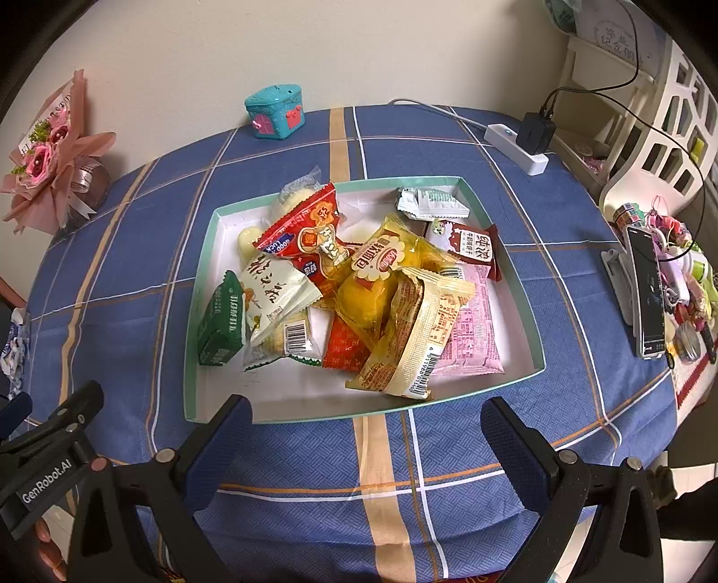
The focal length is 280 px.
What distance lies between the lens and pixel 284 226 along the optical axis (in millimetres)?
188

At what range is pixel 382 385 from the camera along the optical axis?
173 millimetres

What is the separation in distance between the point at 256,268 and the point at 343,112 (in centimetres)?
40.2

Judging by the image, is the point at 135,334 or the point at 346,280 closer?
the point at 346,280

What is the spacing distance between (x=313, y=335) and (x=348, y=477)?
0.390ft

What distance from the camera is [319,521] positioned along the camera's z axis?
164mm

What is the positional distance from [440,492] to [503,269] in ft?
0.656

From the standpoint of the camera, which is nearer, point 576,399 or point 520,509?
point 520,509

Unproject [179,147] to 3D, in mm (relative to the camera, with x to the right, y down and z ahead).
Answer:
(-400, -366, 415)

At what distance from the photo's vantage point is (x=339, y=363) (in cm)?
21.1

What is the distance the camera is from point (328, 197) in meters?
0.198

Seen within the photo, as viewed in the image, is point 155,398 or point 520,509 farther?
point 155,398

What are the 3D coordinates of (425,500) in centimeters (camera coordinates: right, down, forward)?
(4.6, 13.8, 17.0)

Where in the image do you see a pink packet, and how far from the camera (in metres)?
(471,332), 0.190 metres

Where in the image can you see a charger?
(523, 144)

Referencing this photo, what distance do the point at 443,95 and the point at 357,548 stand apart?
0.697 meters

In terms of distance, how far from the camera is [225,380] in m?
0.213

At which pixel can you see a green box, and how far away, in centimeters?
[222,323], 17.2 centimeters

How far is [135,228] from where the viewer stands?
12.22 inches

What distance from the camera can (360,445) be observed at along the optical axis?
0.191 m

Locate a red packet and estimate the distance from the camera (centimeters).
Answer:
[310,233], 19.0 centimeters

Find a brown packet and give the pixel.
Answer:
[471, 242]

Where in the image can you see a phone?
(646,292)
